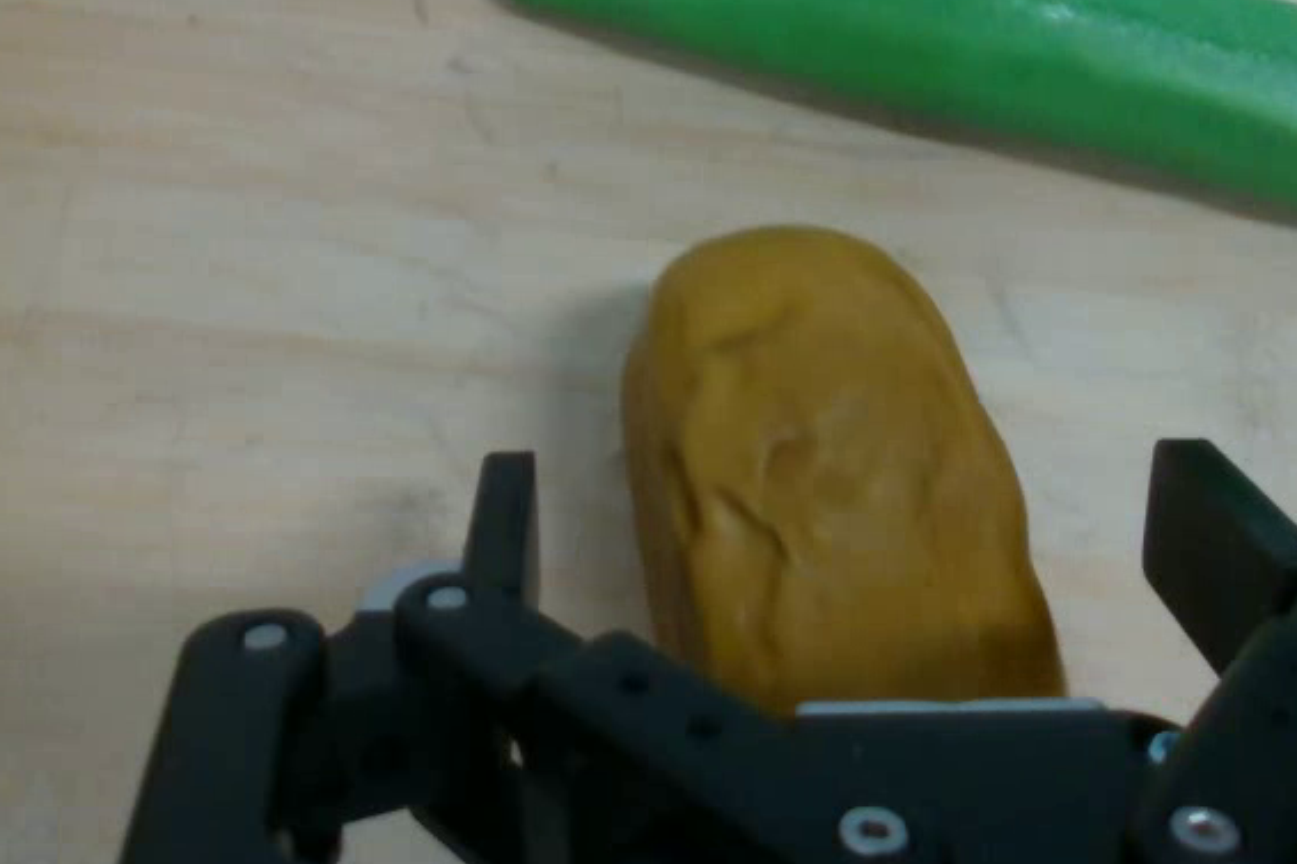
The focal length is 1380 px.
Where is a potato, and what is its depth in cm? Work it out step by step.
Location: (832, 535)
Endpoints: (635, 505), (1002, 447)
Size in the image = sqrt((1002 - 635)**2 + (505 - 447)**2) = 372 px
Actual size ~ 5.0 cm
Distance from the camera = focal length * actual size / size in the image = 1380 * 5.0 / 372 = 18.5 cm
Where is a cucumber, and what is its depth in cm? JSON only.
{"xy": [1195, 79], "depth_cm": 23.9}
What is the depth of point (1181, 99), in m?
0.241
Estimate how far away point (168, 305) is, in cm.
22.3
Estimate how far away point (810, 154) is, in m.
0.254
